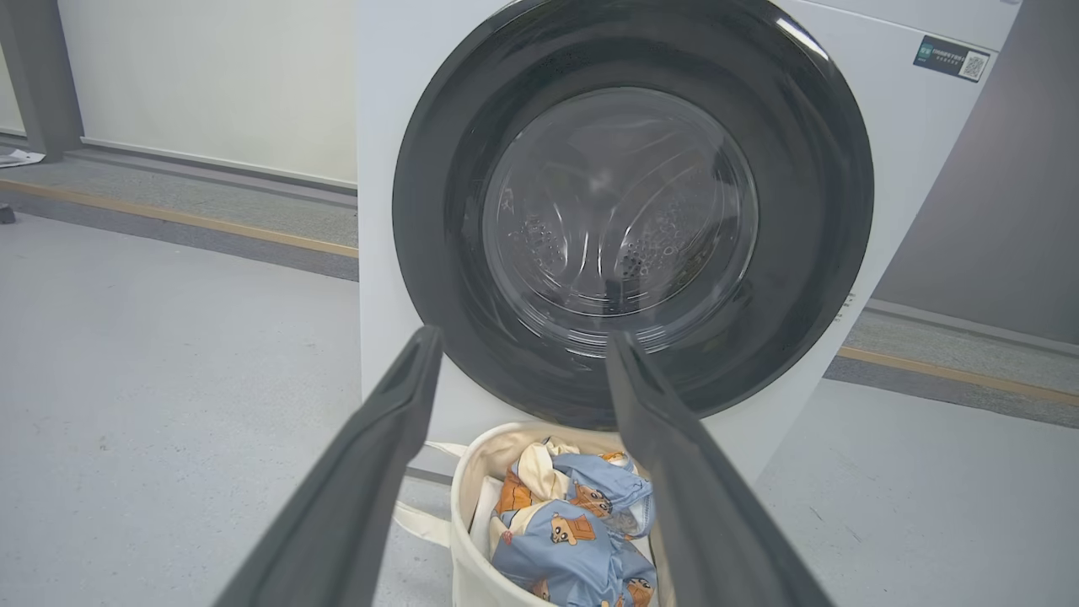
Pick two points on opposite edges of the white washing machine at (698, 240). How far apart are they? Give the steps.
Physical size ≈ 61.0 cm
Endpoints: (359, 240), (901, 240)
Apparent size = 901 - 359 = 542 px
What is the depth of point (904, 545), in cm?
72.7
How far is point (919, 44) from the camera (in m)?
0.338
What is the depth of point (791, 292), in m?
0.431
